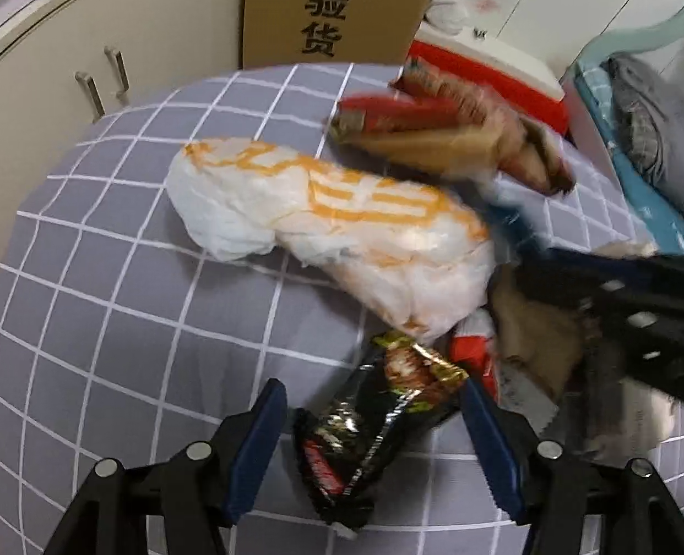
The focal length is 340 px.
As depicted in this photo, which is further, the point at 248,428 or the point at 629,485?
the point at 248,428

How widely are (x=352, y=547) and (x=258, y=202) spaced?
13.7 centimetres

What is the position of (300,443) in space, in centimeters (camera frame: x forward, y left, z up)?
(11.0, 1.6, -5.9)

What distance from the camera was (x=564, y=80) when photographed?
1147 mm

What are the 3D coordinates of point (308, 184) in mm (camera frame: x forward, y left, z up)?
(118, 12, 33)

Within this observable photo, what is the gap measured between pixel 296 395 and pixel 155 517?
83 millimetres

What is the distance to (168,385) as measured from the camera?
119 mm

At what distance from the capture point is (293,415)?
0.405 ft

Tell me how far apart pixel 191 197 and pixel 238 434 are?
0.271 ft

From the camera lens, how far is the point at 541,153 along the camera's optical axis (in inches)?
5.09

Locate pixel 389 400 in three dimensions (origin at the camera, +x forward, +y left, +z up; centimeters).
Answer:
(11.2, -1.6, -4.3)

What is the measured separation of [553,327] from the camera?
0.138 m

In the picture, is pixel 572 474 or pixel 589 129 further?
pixel 589 129

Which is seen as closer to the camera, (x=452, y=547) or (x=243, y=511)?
(x=243, y=511)

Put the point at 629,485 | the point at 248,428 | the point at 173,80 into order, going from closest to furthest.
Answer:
the point at 629,485, the point at 248,428, the point at 173,80

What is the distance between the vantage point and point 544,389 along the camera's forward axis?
0.441ft

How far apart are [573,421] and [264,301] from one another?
0.559ft

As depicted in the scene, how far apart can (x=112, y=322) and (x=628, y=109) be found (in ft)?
4.841

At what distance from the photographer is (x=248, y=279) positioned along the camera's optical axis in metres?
0.144

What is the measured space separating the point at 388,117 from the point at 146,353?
155 mm

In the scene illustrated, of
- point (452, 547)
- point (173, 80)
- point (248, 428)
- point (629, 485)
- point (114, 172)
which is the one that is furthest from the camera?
point (173, 80)

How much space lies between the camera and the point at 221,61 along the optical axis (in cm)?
72.1

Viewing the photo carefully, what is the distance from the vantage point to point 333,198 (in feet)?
0.385
